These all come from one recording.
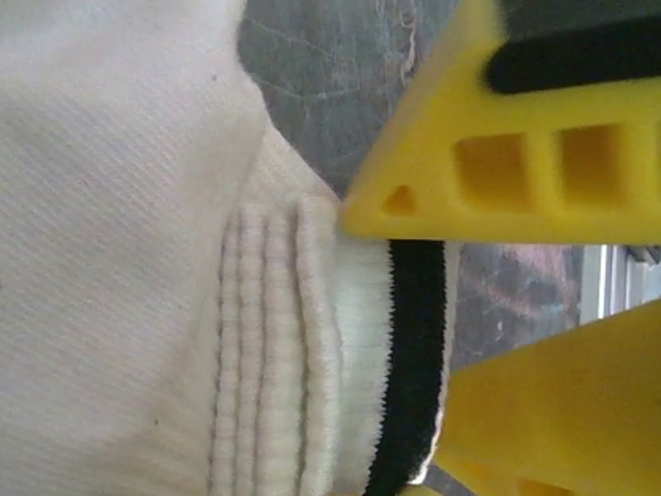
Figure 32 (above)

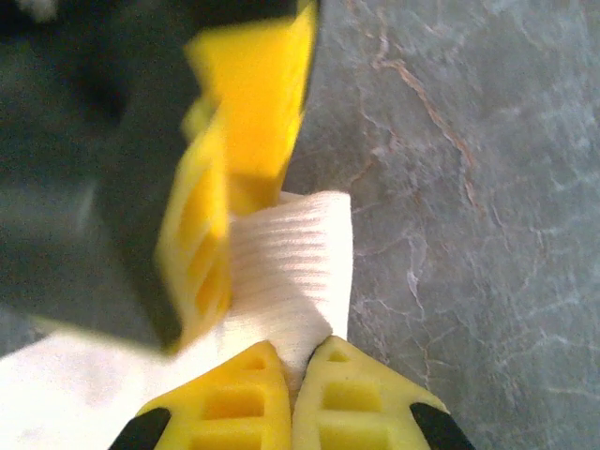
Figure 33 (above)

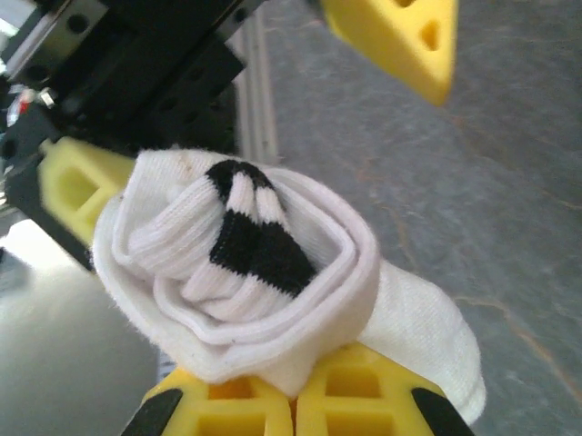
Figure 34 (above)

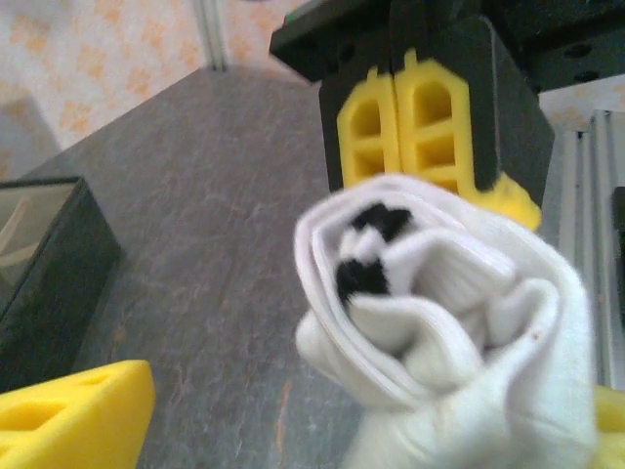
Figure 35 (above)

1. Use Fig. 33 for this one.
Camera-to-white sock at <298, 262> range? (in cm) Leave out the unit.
10.1
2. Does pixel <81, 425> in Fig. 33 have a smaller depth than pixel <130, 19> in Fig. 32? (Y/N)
N
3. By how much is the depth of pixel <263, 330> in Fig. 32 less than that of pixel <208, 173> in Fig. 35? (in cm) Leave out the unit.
44.9
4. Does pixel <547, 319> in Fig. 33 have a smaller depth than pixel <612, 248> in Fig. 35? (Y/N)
Y
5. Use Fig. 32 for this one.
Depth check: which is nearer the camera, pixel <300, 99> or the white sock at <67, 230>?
white sock at <67, 230>
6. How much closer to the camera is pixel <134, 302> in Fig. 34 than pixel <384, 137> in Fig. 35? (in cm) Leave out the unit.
3.6
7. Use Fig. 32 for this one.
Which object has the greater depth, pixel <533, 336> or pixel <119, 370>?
pixel <533, 336>
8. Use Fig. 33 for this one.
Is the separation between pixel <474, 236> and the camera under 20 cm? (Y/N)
Y
